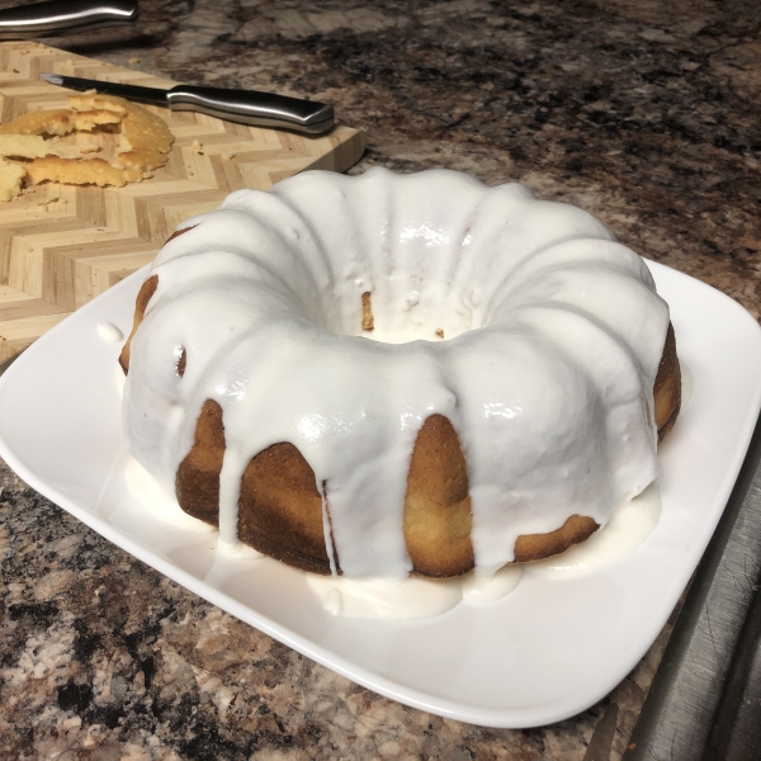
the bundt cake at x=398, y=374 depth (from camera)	49.5 centimetres
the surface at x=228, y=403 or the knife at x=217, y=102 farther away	The knife at x=217, y=102
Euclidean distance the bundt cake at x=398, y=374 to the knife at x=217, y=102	42.7 centimetres
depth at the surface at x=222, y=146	84.6 centimetres
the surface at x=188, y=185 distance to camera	80.6 centimetres
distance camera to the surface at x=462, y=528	50.2 centimetres
